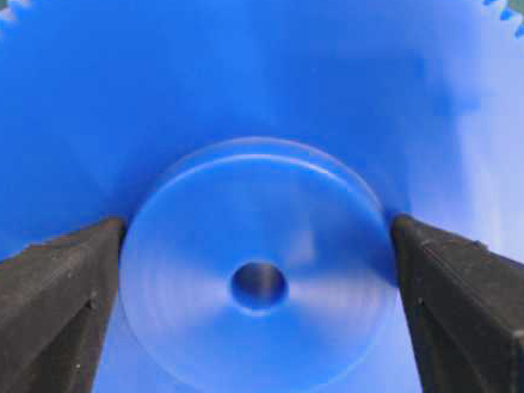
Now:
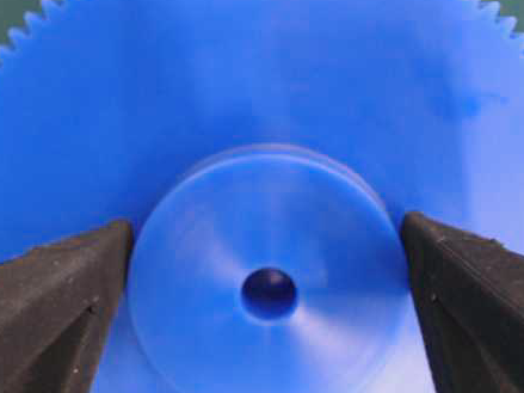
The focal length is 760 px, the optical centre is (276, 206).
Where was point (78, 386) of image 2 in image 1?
on the gripper
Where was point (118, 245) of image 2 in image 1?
moved
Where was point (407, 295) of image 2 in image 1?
moved
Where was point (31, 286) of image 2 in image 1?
on the gripper
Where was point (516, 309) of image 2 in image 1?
on the gripper
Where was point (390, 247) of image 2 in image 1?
moved
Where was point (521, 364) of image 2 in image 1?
on the gripper
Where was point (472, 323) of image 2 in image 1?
on the gripper
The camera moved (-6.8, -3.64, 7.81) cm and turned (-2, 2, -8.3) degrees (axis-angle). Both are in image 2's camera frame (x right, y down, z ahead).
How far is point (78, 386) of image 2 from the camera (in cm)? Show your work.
Match in image 1: it moves with the camera, so can't triangulate
Depth by eye ≈ 14.3 cm
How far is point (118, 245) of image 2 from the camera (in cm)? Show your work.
Match in image 1: it moved, so can't triangulate
Depth by eye ≈ 16.4 cm
